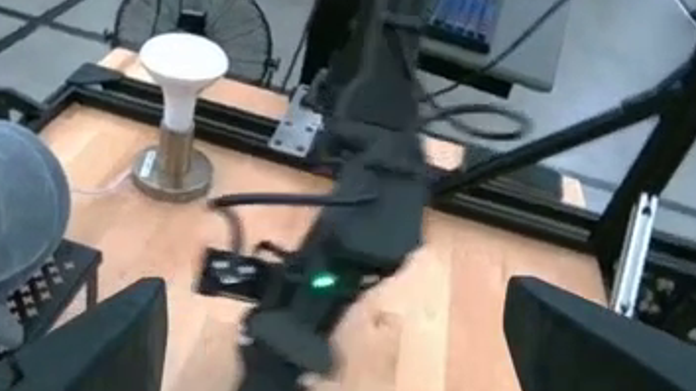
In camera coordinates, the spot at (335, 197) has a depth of 42.1 cm.
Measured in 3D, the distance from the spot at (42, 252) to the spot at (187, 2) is 194.4 cm.
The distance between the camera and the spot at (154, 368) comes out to 9.6 cm.
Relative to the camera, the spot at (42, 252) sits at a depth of 40.6 cm.
